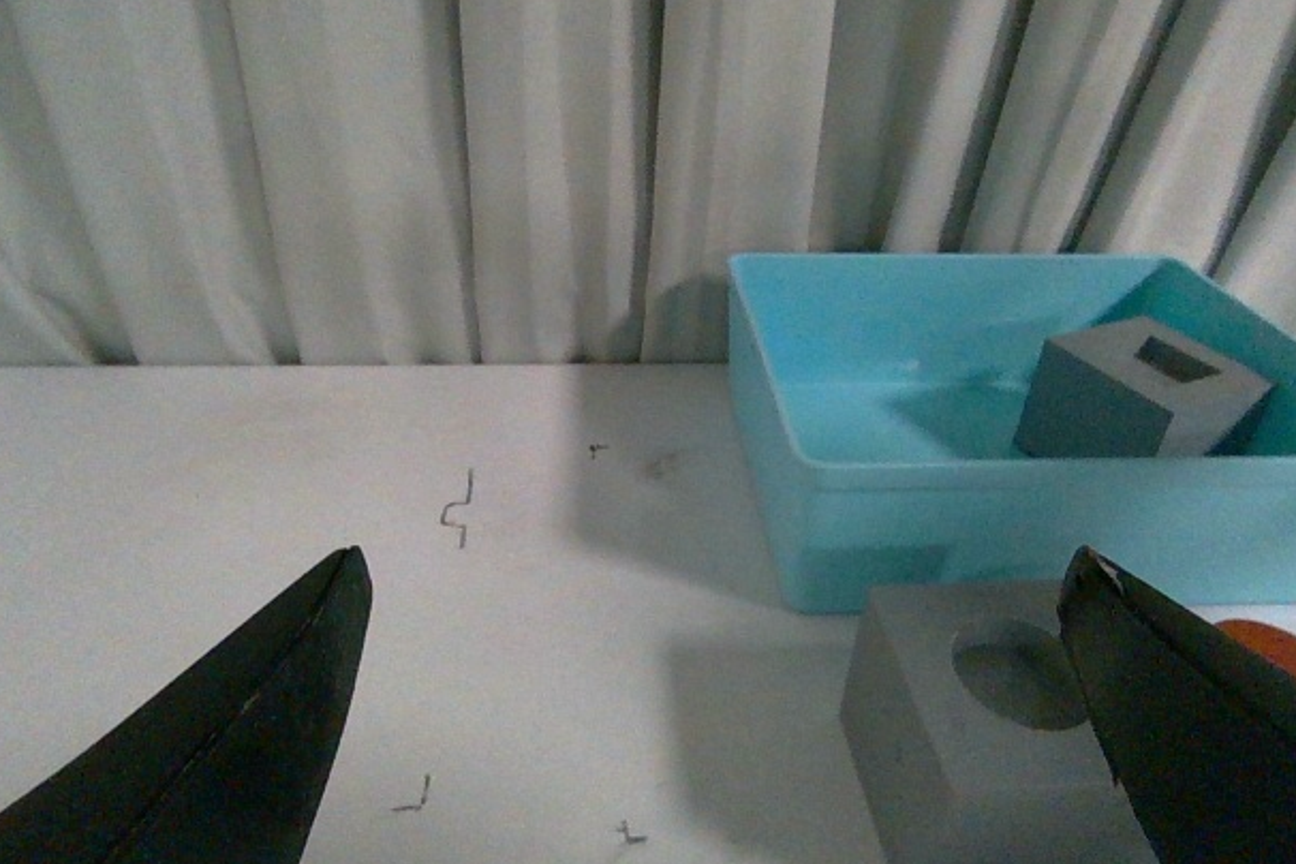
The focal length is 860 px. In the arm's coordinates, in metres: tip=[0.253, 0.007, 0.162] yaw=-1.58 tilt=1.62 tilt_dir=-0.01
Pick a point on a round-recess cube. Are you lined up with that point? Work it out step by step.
Round-recess cube: pixel (986, 708)
Where the gripper would land if lowered straight down: below the picture
Error right in the picture: about 0.125 m
Error up in the picture: about 0.127 m
Picture right, in the arm's axes = (cos(yaw), sin(yaw)) = (cos(-1.58), sin(-1.58)) = (-0.009, -1.000)
Picture up, in the arm's axes = (-sin(yaw), cos(yaw)) = (1.000, -0.009)
Move = error right * picture right + error up * picture up = 0.125 * (-0.009, -1.000) + 0.127 * (1.000, -0.009) = (0.126, -0.126) m
New position = tip + move = (0.253, 0.007) + (0.126, -0.126) = (0.379, -0.119) m
Length of the move = sqrt(0.126^2 + (-0.126)^2) = 0.178 m
Lined up (within 0.02 m)? 0.178 >= 0.02, so no
